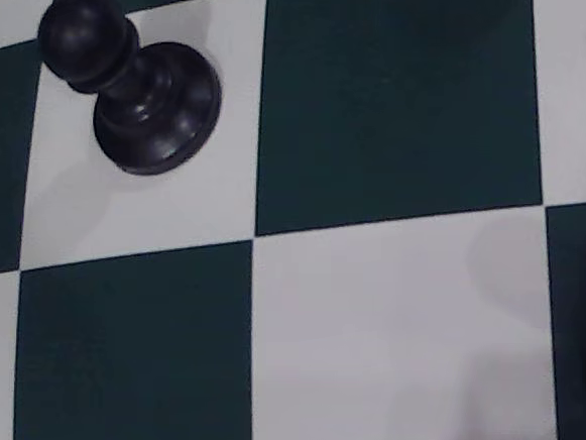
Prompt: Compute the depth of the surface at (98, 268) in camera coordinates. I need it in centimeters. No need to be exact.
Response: 17cm.

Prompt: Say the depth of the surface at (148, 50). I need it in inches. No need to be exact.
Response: About 6in.

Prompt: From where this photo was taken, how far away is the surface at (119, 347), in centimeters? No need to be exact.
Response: About 16cm.

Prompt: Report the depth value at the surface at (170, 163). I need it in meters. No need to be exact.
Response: 0.17m or so.

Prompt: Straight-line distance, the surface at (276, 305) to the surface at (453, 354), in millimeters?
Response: Looks like 24mm.

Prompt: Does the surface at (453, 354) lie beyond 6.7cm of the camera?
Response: yes

